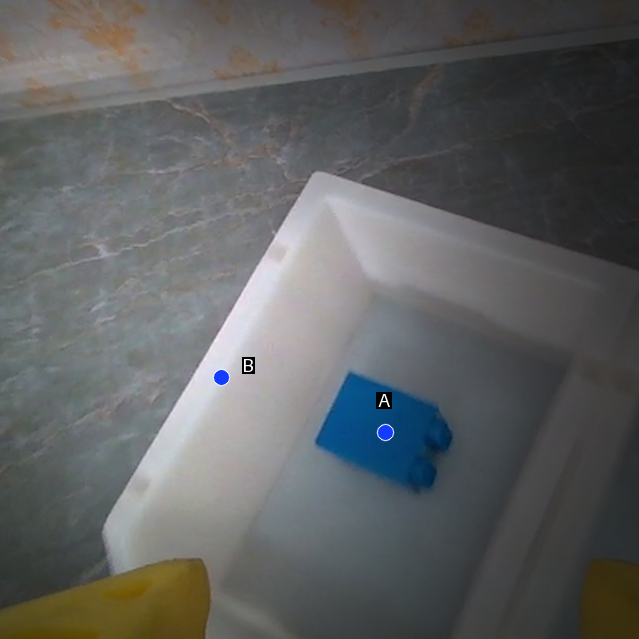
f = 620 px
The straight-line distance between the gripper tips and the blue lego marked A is 13.8 cm.
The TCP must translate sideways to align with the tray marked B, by 5.8 cm left.
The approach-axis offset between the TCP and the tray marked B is 11.3 cm.
